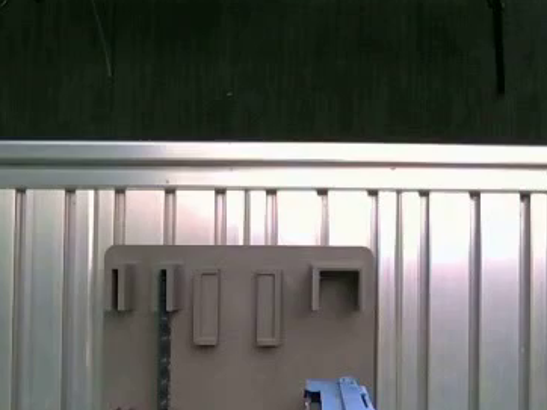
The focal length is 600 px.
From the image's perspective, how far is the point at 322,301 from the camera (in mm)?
448

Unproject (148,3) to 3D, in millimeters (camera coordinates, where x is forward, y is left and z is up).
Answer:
(1339, 264, 427)

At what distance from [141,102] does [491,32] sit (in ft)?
2.489

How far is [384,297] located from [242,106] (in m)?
0.897

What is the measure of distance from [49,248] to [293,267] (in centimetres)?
19.2

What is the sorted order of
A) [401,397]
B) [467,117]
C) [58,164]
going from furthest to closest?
[467,117] → [58,164] → [401,397]

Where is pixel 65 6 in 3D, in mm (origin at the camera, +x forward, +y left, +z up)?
(1350, 443, 421)

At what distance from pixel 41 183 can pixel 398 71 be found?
953mm

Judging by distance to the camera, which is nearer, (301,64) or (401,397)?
(401,397)

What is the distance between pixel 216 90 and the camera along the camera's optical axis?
1.304 m

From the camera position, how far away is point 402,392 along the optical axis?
44.5 centimetres

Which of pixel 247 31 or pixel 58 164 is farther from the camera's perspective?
pixel 247 31

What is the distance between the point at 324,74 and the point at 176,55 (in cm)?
31.8

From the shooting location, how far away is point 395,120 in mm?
1267

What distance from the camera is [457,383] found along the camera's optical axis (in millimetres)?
444

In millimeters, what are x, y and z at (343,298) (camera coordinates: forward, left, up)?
(448, -54, -71)

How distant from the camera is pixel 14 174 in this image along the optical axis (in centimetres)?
48.2

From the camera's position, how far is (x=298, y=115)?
1.283m

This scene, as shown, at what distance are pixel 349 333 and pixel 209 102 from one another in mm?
933

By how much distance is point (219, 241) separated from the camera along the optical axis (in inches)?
18.35

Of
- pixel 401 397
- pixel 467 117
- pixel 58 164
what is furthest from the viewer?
pixel 467 117

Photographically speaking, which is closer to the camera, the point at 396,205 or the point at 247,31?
the point at 396,205

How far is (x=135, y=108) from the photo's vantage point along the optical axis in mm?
1312
